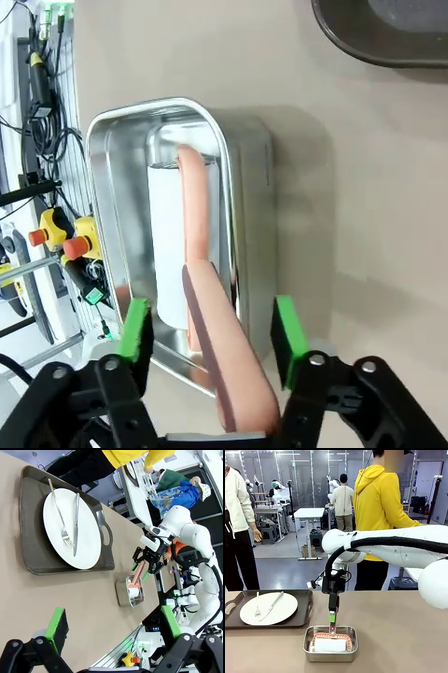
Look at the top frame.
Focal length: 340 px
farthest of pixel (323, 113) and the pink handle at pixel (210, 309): Pixel (323, 113).
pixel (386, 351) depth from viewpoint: 176 mm.
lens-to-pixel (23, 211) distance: 875 mm.
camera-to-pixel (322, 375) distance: 102 mm.
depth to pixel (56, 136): 676 mm.
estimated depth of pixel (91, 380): 102 mm.
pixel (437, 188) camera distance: 139 mm.
